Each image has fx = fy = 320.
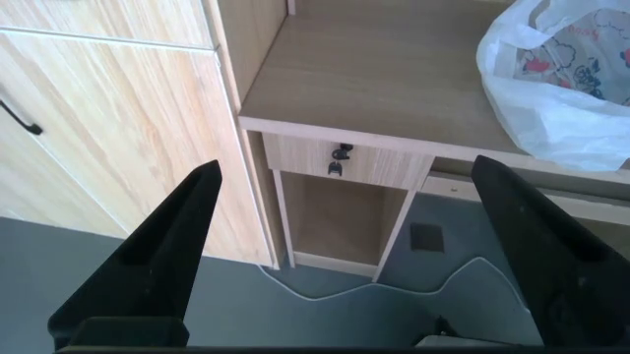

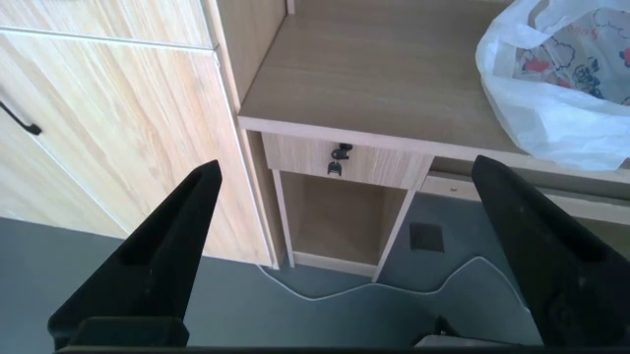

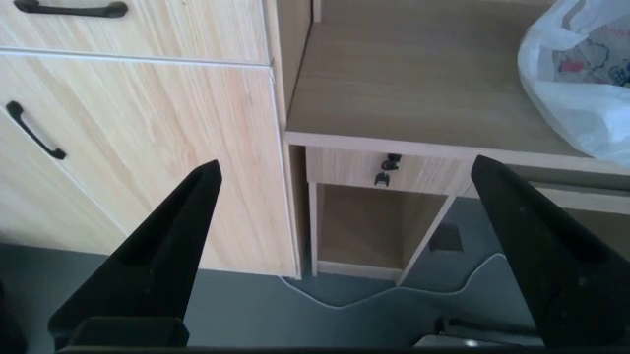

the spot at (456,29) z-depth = 26 inches.
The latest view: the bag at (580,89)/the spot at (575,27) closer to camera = The bag at (580,89).
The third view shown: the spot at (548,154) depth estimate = 18 inches.
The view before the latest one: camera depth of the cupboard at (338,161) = 22 inches.
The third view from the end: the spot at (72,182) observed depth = 32 inches.
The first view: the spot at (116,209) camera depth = 35 inches.
